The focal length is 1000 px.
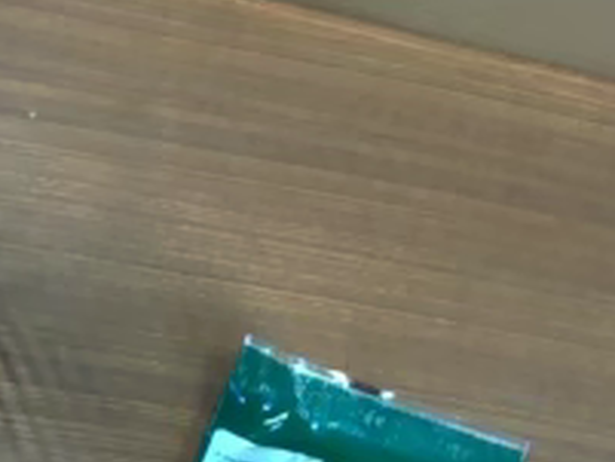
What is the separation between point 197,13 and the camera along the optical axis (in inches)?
21.99

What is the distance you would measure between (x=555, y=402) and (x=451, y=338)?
5.8 cm

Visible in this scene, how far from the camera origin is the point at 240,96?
53.5cm

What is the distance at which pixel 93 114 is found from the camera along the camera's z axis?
1.695 ft

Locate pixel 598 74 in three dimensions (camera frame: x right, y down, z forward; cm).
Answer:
(16.1, -8.5, 57.7)

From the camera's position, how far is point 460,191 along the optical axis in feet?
1.72

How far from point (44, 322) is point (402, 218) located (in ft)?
0.61

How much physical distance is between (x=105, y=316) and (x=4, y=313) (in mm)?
47

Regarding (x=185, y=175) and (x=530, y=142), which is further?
(x=530, y=142)

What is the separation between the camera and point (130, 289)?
0.47m

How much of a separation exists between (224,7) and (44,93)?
0.11m

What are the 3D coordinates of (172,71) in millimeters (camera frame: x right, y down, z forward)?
(-72, -82, 537)

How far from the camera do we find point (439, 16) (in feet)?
1.85

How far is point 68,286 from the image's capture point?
0.47 m

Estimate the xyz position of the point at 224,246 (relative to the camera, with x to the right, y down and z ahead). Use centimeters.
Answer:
(-4.1, 0.8, 48.9)

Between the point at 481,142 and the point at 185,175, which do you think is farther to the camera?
the point at 481,142

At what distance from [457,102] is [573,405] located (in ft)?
0.58

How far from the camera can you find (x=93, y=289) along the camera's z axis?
0.47 meters

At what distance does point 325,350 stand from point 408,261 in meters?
0.07

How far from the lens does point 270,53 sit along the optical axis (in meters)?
0.55
